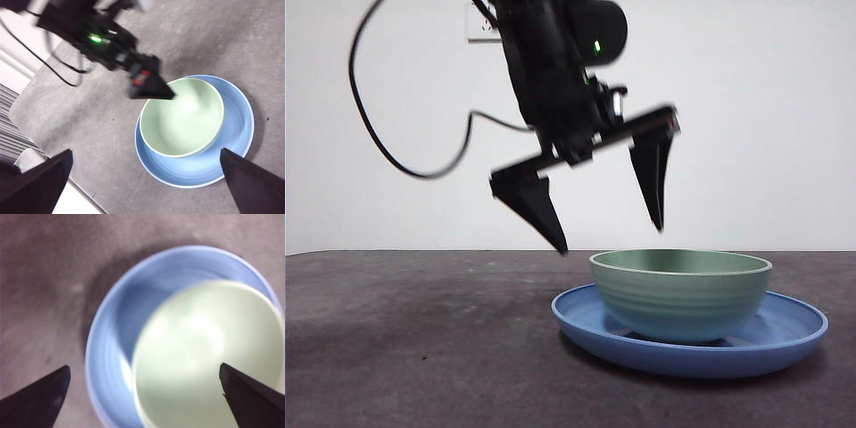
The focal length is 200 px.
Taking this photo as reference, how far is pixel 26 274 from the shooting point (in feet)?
0.548

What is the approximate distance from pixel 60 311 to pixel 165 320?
94mm

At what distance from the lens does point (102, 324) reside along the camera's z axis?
167 mm

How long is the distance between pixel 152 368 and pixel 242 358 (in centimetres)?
8.9

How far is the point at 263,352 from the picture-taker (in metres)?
0.185

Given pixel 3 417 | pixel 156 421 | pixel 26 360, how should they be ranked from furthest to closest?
1. pixel 26 360
2. pixel 156 421
3. pixel 3 417

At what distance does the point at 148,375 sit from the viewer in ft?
0.573

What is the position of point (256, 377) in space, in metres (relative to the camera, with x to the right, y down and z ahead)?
(0.103, 0.052, 0.188)

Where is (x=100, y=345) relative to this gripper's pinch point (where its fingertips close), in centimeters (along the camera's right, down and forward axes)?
(-4.0, -0.9, 5.0)

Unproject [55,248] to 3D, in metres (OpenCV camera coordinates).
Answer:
(-0.075, -0.061, 0.170)

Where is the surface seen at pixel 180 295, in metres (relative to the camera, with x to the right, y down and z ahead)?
(0.026, -0.019, 0.150)

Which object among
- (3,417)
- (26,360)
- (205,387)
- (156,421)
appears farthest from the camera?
(205,387)

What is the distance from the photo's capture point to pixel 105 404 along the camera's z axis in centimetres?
17.6

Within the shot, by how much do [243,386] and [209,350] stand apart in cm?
12.0

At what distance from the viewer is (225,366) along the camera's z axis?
114 mm

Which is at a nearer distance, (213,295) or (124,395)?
(213,295)

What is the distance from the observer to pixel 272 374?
180 millimetres

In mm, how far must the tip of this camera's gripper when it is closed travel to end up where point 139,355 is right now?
34

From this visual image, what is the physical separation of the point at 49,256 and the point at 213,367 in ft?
0.613

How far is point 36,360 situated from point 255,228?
253 mm

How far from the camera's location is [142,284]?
0.589 ft

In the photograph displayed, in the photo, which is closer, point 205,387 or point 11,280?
point 11,280

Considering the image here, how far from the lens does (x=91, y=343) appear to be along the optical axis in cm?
16.4

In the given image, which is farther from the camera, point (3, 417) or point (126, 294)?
point (126, 294)

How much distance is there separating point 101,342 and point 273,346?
14.9 centimetres

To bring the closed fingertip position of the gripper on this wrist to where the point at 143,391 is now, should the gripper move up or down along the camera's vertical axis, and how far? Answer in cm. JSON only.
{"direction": "down", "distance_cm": 2.5}

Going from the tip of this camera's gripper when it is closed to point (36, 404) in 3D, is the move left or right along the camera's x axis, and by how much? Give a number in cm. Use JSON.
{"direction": "left", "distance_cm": 5.0}
